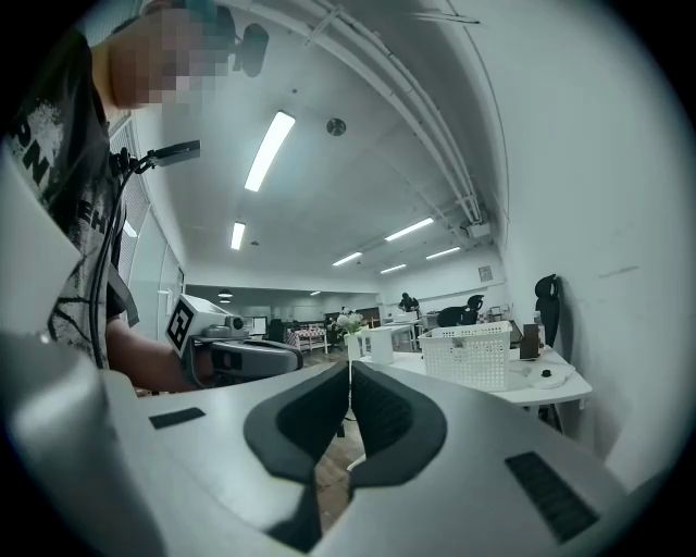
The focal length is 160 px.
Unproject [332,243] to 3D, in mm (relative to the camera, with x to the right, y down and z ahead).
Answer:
(-612, -1332, 5826)

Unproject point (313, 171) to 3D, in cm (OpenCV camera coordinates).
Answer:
(-68.2, -209.5, 279.8)

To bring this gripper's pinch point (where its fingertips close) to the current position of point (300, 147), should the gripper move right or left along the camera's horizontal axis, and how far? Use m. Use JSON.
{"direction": "left", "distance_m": 0.798}

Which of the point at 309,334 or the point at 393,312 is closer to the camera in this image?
the point at 309,334

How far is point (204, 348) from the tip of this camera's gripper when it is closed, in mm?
185

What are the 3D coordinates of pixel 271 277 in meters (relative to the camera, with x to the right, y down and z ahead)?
(-2.637, -0.072, 5.271)

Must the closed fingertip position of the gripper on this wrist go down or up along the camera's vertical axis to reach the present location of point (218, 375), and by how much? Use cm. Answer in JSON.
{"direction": "down", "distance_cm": 6.9}

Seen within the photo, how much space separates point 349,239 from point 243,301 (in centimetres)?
443.2

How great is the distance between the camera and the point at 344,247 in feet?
20.45

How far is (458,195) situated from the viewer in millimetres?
2249

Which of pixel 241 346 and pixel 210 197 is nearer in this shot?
pixel 241 346

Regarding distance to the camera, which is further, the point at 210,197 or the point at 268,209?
the point at 268,209

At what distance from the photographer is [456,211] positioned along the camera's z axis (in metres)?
3.85

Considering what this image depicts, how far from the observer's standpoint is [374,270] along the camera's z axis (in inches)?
278.53

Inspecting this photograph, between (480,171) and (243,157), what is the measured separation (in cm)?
425.9

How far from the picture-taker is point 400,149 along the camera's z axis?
2.41 metres

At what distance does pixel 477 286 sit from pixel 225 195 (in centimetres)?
769.7

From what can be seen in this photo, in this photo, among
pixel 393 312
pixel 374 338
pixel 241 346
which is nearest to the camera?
pixel 241 346

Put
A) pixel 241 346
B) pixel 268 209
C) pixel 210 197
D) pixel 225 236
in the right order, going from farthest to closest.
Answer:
pixel 225 236
pixel 268 209
pixel 210 197
pixel 241 346

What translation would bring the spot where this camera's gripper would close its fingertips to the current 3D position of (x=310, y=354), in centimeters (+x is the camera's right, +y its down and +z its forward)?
(-122.9, 231.2, 482.1)

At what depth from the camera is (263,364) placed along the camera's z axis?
0.512ft

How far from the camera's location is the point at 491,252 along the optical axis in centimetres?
461.2

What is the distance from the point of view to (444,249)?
5661 millimetres

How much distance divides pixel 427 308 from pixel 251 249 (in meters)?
6.87

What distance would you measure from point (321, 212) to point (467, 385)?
4.37 metres

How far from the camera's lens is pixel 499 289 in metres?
4.46

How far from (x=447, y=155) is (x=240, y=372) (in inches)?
97.93
